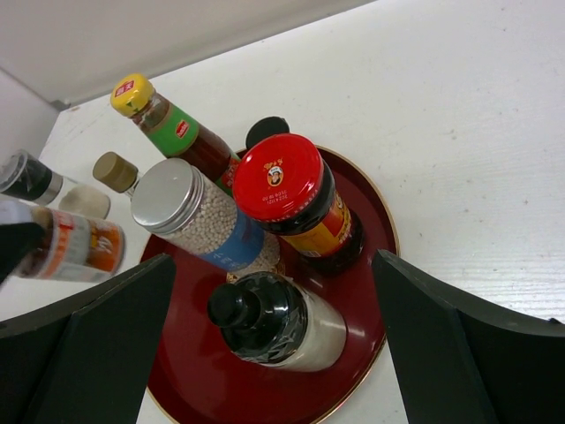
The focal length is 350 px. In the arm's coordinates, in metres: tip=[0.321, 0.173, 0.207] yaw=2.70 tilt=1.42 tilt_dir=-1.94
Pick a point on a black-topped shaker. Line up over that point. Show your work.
Black-topped shaker: pixel (265, 316)
Spot straight below the gripper: (373, 335)
Offset right in the image ≈ -0.039 m
Offset up in the image ≈ -0.005 m, after correcting for the viewing angle (in raw pixels, the point is above the landing spot)
Image right, in the arm's axes = (cos(yaw), sin(yaw)) = (cos(2.70), sin(2.70)) = (-0.904, 0.427)
Image up, in the arm's axes = (-sin(yaw), cos(yaw)) = (-0.427, -0.904)
Move = offset right · image right + offset up · image up = -0.039 · (-0.904, 0.427) + (-0.005) · (-0.427, -0.904) = (0.037, -0.012) m
New position = tip + move = (0.321, 0.173) + (0.037, -0.012) = (0.358, 0.161) m
Distance to move = √(0.037² + (-0.012)²) = 0.039 m
Lined up before moving (within 0.02 m)? 0.039 ≥ 0.02, so no
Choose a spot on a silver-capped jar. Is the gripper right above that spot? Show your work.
Silver-capped jar: pixel (168, 196)
Spot straight below the gripper: (373, 335)
Offset right in the image ≈ -0.099 m
Offset up in the image ≈ 0.078 m
Image right, in the arm's axes = (cos(yaw), sin(yaw)) = (cos(2.70), sin(2.70)) = (-0.904, 0.427)
Image up, in the arm's axes = (-sin(yaw), cos(yaw)) = (-0.427, -0.904)
Move = offset right · image right + offset up · image up = -0.099 · (-0.904, 0.427) + 0.078 · (-0.427, -0.904) = (0.056, -0.113) m
New position = tip + move = (0.321, 0.173) + (0.056, -0.113) = (0.377, 0.060) m
Distance to move = √(0.056² + (-0.113)²) = 0.126 m
Lined up (within 0.02 m)? 0.126 ≥ 0.02, so no
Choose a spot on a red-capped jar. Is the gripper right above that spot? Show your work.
Red-capped jar: pixel (281, 177)
Spot straight below the gripper: (373, 335)
Offset right in the image ≈ -0.016 m
Offset up in the image ≈ 0.079 m
Image right, in the arm's axes = (cos(yaw), sin(yaw)) = (cos(2.70), sin(2.70)) = (-0.904, 0.427)
Image up, in the arm's axes = (-sin(yaw), cos(yaw)) = (-0.427, -0.904)
Move = offset right · image right + offset up · image up = -0.016 · (-0.904, 0.427) + 0.079 · (-0.427, -0.904) = (-0.019, -0.078) m
New position = tip + move = (0.321, 0.173) + (-0.019, -0.078) = (0.302, 0.095) m
Distance to move = √((-0.019)² + (-0.078)²) = 0.080 m
Lined up (within 0.02 m)? 0.080 ≥ 0.02, so no
